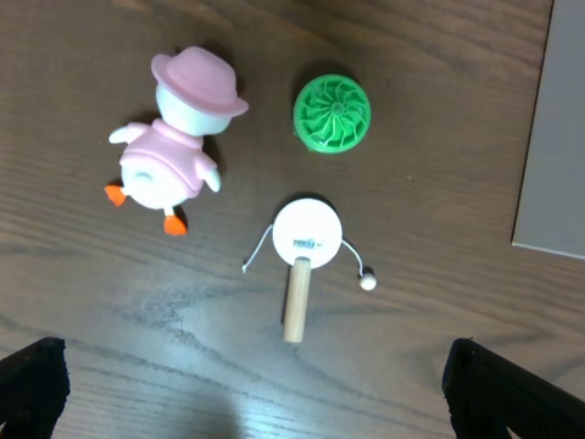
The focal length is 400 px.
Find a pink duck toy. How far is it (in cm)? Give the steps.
Pixel: (165, 162)
Endpoints: (141, 204), (221, 60)
Size in the image = sqrt((221 - 141)**2 + (204 - 60)**2) = 165 px
Real size ~ 10.2 cm
Distance = focal length * real size / size in the image = 400 * 10.2 / 165 = 24.7 cm
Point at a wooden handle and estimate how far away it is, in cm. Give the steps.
Pixel: (300, 272)
Endpoints: (291, 342), (302, 257)
Size in the image = sqrt((302 - 291)**2 + (342 - 257)**2) = 86 px
Real size ~ 6.0 cm
Distance = focal length * real size / size in the image = 400 * 6.0 / 86 = 27.9 cm
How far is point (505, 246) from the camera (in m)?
0.298
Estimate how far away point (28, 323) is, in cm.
29.3
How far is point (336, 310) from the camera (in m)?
0.298
